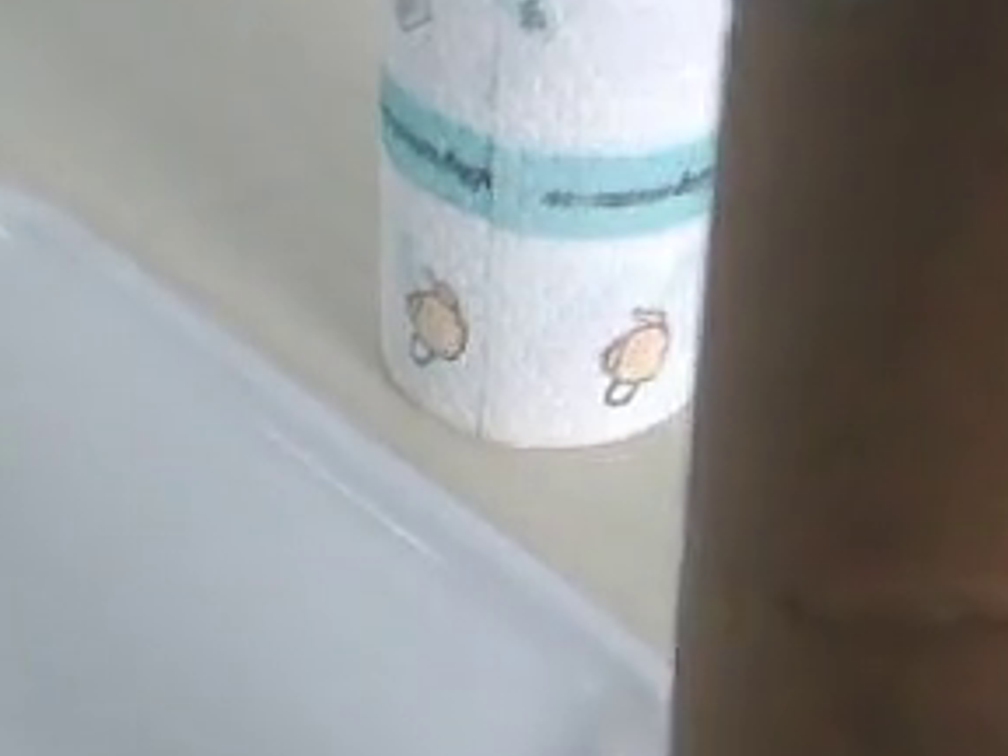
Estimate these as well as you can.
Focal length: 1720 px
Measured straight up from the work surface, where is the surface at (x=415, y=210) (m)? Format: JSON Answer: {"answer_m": 0.053}
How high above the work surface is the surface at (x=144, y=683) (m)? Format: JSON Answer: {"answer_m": 0.000}
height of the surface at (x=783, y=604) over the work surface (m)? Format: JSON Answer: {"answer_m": 0.190}
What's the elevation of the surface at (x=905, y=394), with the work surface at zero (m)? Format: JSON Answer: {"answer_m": 0.212}
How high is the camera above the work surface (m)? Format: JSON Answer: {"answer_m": 0.274}
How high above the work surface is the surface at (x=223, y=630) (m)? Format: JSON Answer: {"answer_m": 0.000}
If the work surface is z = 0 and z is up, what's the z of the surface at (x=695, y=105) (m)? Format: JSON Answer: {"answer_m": 0.087}
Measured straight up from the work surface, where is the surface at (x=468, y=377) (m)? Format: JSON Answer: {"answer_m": 0.017}
